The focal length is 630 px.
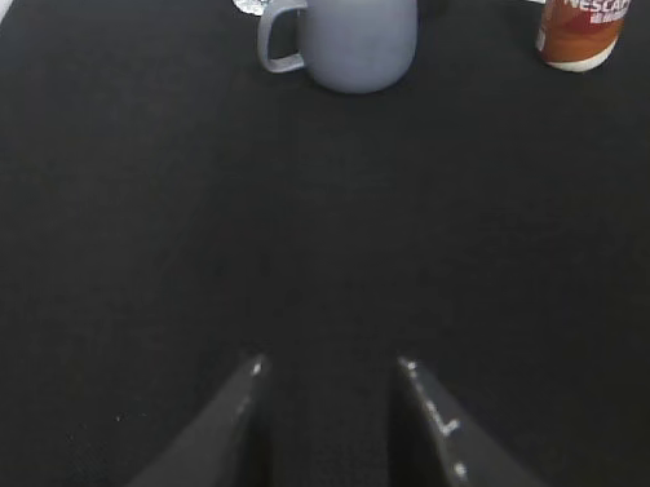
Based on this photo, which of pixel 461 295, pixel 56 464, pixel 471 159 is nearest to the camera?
pixel 56 464

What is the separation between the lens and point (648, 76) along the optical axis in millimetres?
477

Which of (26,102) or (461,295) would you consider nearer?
(461,295)

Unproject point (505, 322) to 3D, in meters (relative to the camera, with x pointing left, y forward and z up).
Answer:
(-0.094, 0.333, -0.041)

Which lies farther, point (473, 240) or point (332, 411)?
point (473, 240)

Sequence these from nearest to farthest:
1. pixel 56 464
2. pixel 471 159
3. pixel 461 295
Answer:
pixel 56 464 < pixel 461 295 < pixel 471 159

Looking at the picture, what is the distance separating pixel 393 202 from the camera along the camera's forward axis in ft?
1.295

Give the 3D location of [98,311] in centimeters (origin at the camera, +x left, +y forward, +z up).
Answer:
(12.2, 34.4, -3.7)

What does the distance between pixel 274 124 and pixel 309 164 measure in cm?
5.1

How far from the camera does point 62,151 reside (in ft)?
1.425

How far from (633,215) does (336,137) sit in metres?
0.192

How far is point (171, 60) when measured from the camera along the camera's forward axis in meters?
0.510

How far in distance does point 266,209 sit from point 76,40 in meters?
0.268

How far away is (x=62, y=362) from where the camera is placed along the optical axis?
0.323 m

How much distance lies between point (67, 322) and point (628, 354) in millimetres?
288

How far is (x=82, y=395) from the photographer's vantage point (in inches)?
12.21

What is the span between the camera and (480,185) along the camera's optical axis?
1.321 ft

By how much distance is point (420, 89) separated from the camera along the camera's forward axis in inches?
18.66

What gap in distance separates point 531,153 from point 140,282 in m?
0.262

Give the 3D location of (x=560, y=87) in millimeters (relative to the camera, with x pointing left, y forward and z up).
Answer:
(-173, 471, 115)

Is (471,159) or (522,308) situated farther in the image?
(471,159)

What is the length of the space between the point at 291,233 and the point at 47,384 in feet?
0.504

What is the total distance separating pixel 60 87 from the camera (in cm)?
48.6
